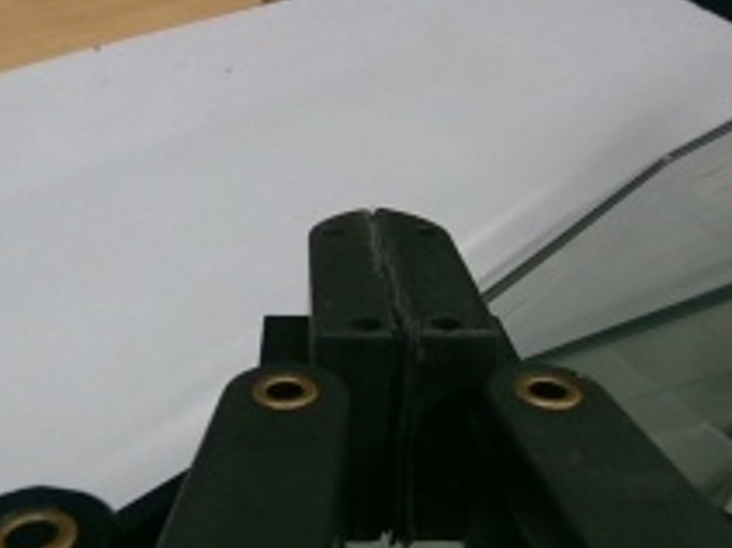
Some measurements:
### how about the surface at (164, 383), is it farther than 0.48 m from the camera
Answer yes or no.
no

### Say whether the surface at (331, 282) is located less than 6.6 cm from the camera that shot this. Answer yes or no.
no

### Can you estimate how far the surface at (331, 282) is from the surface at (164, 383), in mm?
Taking depth into account, the surface at (164, 383) and the surface at (331, 282) are 130 mm apart.

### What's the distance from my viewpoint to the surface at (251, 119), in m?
From the viewpoint of this photo, the surface at (251, 119) is 0.32 m away.

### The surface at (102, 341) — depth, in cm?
In camera coordinates, the surface at (102, 341) has a depth of 22 cm.

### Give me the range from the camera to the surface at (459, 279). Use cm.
From the lens, the surface at (459, 279) is about 10 cm away.

